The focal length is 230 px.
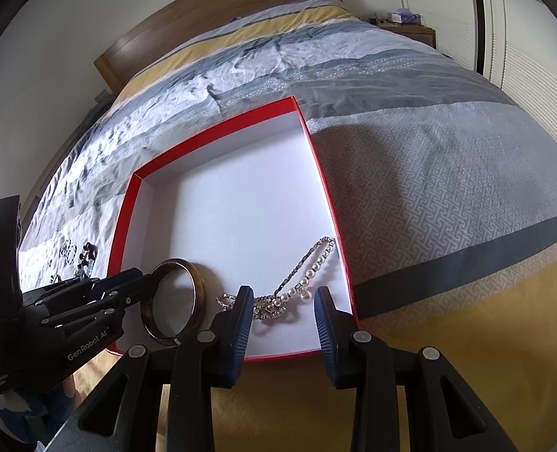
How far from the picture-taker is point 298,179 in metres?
0.196

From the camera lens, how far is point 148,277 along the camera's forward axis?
17.6 centimetres

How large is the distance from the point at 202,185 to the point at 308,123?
5.23 inches

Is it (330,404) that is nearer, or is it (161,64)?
(330,404)

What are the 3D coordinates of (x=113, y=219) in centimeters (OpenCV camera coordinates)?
(-24.5, -1.2, 28.2)

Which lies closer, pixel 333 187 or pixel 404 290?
pixel 404 290

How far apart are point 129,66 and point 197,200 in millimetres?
1898

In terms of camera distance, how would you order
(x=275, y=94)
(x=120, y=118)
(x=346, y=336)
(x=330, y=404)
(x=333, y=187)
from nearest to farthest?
(x=346, y=336), (x=330, y=404), (x=333, y=187), (x=275, y=94), (x=120, y=118)

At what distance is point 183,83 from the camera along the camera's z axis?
2.148ft

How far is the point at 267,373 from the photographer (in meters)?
0.123

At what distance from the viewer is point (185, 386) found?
0.050m

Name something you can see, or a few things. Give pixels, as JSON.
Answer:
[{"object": "pearl chain", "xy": [297, 286]}]

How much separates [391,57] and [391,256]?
0.425 m

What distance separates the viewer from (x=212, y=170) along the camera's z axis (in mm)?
242

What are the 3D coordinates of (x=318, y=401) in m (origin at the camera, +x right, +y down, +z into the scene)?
(0.023, 0.101, 0.104)

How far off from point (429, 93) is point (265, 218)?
0.898ft

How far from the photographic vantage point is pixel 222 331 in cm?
8.1

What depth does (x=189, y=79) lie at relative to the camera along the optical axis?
2.161ft
